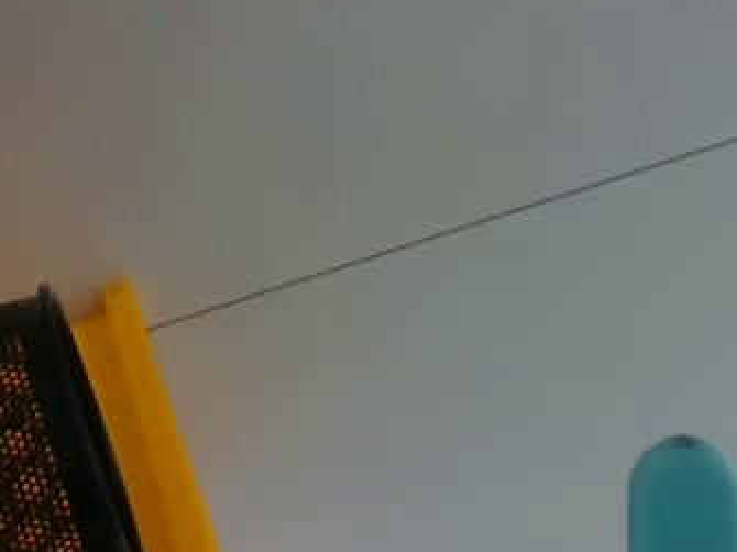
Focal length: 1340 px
Report the depth value at the spot at 419,214. Give it in m. Answer: 0.532 m.
What depth does the camera see the spot at 53,108 at, in m? Answer: 0.445 m.
What's the camera depth reading for the spot at 397,82, in m? Answer: 0.484 m.
Estimate the camera's range to the spot at 491,196. Give it in m. Answer: 0.539 m.
The spot at 9,447 and the spot at 643,67: which of them is farther from the lens? Answer: The spot at 643,67.
